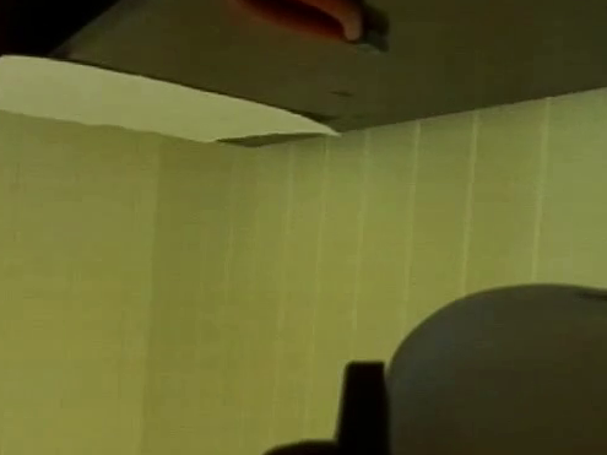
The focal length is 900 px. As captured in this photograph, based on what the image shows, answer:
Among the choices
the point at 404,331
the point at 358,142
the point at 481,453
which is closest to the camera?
the point at 481,453

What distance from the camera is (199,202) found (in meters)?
1.183

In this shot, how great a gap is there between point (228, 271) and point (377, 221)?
331mm

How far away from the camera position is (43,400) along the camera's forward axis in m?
1.285

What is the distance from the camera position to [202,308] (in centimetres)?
114.8

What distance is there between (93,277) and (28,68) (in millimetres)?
677

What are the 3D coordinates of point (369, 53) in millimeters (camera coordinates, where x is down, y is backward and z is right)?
(-98, -519, 39)

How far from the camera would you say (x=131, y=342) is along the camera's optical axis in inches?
52.26

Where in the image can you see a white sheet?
(131, 98)

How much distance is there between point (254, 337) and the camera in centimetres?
101.0

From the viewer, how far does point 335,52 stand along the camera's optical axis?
1.737ft

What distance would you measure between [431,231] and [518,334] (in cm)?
56.5

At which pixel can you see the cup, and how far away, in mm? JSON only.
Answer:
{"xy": [568, 432], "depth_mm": 141}

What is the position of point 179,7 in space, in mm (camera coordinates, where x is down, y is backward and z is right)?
(-109, -467, -61)

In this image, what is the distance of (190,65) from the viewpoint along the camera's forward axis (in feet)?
2.001

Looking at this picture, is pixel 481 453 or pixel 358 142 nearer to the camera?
pixel 481 453

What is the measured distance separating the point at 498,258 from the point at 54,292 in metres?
0.809

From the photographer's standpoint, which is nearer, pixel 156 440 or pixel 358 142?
pixel 358 142

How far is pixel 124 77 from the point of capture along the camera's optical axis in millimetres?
667
